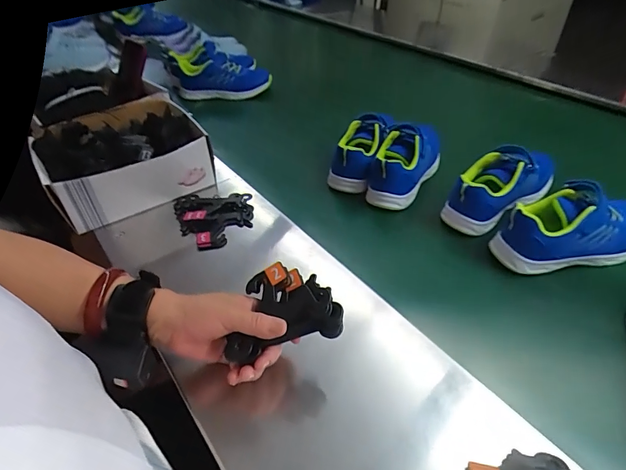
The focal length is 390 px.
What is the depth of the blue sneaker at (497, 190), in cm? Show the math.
Opposite edges: (442, 220), (547, 154)
True span across the line of sight ~ 19.2 cm
Apparent span = sqrt((547 - 442)**2 + (220 - 154)**2) = 124 px
Distance from the camera = focal length * true span / apparent span = 390 * 19.2 / 124 = 60.4 cm
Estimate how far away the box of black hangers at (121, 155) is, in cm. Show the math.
Opposite edges: (43, 186), (202, 129)
True span across the line of sight ~ 27.7 cm
Apparent span = sqrt((202 - 43)**2 + (186 - 129)**2) = 169 px
Distance from the camera = focal length * true span / apparent span = 390 * 27.7 / 169 = 63.9 cm
